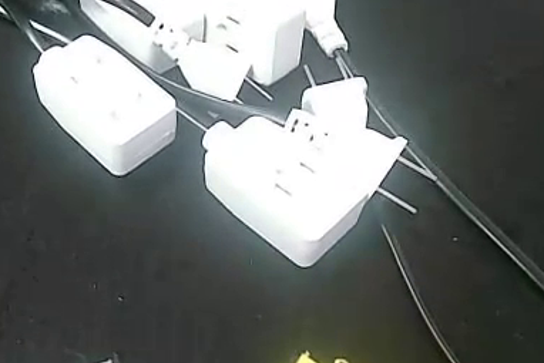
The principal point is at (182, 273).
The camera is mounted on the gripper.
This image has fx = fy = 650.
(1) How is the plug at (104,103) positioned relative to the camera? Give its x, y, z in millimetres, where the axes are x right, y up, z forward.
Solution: [-26, 57, 219]
